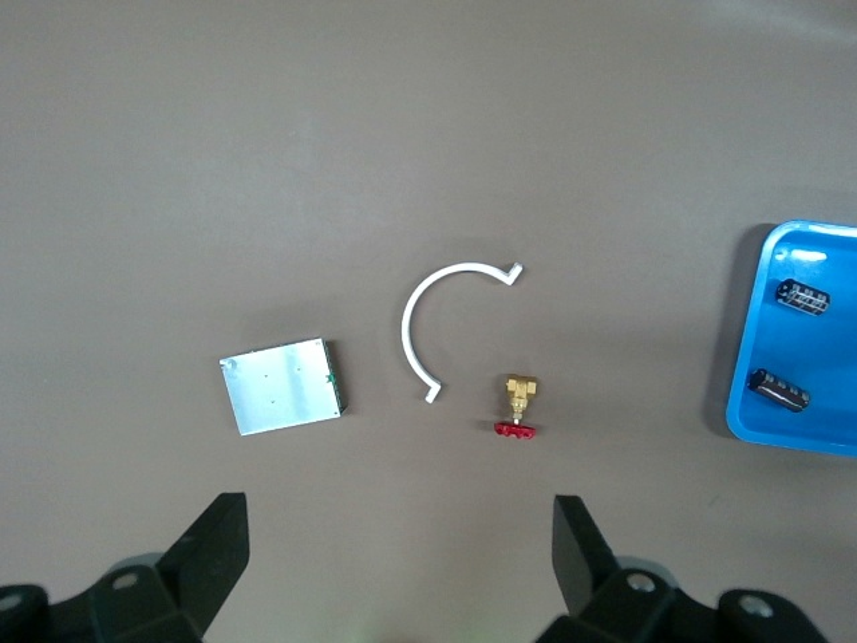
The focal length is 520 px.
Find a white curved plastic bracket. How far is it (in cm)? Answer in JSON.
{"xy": [472, 267], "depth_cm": 62.1}
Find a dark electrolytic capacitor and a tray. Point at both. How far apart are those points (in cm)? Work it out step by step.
Dark electrolytic capacitor: pixel (766, 385), depth ≈ 60.4 cm
Tray: pixel (808, 348), depth ≈ 62.2 cm
Offset in the image plane ≈ 7.5 cm
Depth offset = 62.2 - 60.4 = 1.8 cm
Total distance = √(offset in the image plane² + depth offset²) = √(7.5² + 1.8²) = 7.7 cm
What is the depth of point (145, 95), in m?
0.62
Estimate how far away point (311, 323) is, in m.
0.65
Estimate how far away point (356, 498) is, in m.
0.68
